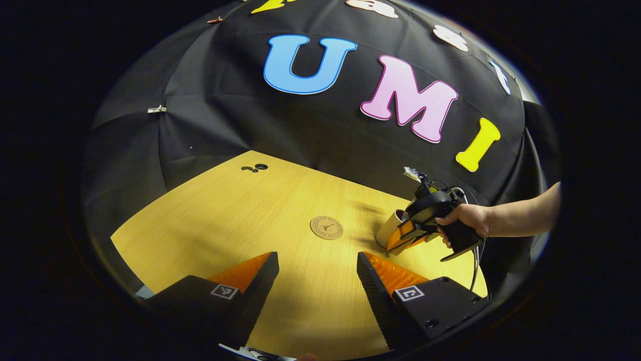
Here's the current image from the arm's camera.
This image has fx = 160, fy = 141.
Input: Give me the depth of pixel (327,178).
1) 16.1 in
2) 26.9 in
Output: 2
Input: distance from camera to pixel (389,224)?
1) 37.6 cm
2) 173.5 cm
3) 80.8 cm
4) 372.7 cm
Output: 1
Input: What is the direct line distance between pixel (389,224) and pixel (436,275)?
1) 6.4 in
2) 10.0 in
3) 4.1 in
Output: 2
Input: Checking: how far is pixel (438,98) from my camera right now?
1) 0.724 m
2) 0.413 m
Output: 2
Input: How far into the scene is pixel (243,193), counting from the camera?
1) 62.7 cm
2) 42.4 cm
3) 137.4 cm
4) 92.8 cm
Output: 2
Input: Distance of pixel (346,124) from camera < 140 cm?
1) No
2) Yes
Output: 2
